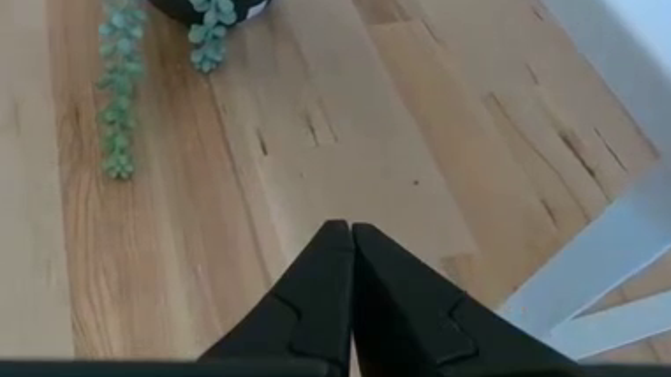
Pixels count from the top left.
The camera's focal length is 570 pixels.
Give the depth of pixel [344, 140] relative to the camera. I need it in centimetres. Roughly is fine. Roughly 29 centimetres from the viewpoint.
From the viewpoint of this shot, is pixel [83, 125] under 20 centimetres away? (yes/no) no
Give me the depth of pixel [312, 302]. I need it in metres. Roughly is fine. About 0.07 metres.
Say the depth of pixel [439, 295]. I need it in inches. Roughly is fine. About 3 inches.
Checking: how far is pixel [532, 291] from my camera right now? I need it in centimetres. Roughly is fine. It's 17 centimetres away.
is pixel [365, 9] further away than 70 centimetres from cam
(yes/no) no
